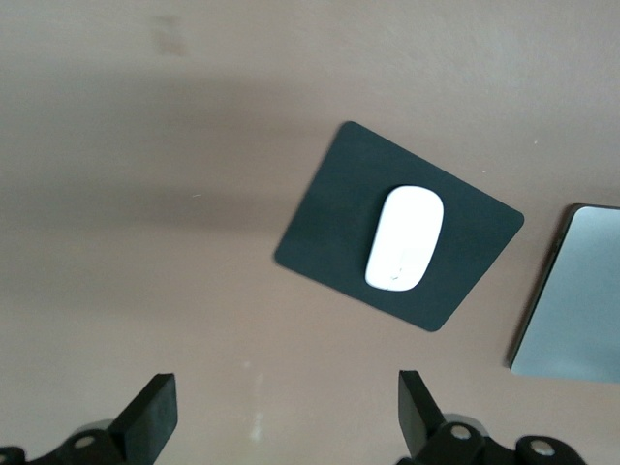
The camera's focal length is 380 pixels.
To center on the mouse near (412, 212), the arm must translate right.
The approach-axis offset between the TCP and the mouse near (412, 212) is 201 mm.
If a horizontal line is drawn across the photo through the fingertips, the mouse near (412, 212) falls above it.
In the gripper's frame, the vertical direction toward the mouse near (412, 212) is up.
